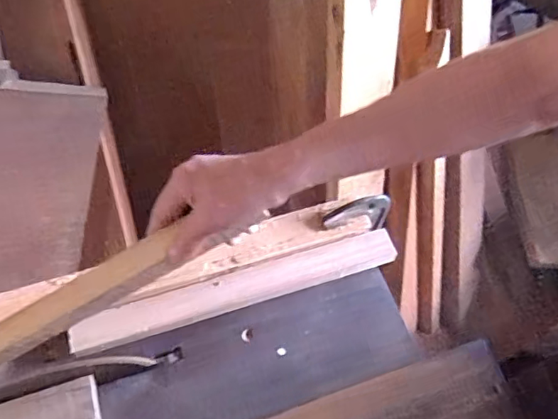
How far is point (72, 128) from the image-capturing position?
818 mm

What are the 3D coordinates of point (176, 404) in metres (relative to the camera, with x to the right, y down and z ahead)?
(-0.115, 0.219, 0.599)

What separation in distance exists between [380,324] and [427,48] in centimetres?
45.5

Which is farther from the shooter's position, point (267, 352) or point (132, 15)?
point (132, 15)

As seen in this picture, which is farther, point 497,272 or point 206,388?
point 497,272

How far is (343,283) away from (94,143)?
463 mm

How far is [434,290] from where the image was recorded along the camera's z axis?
4.079 feet

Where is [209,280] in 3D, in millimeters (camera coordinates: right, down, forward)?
(-86, 88, 653)

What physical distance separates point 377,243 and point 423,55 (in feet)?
1.126

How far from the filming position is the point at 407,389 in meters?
0.618

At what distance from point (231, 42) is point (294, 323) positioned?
49.5 cm

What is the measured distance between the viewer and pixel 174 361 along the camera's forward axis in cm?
62.3

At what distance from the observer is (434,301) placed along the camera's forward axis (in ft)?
4.126

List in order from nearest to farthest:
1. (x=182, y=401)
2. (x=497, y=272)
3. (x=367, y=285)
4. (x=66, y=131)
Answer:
(x=182, y=401) < (x=367, y=285) < (x=66, y=131) < (x=497, y=272)

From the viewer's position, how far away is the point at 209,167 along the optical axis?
1.530 feet

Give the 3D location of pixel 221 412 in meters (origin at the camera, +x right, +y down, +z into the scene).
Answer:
(-0.064, 0.229, 0.599)

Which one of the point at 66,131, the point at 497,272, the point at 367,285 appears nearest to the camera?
the point at 367,285

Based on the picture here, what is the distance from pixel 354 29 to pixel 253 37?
0.700 ft

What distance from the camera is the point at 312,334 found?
651 mm

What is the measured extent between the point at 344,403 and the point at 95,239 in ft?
1.895

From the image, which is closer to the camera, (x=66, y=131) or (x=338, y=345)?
(x=338, y=345)

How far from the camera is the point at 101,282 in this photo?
50.5 centimetres

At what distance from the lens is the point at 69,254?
96.4 centimetres
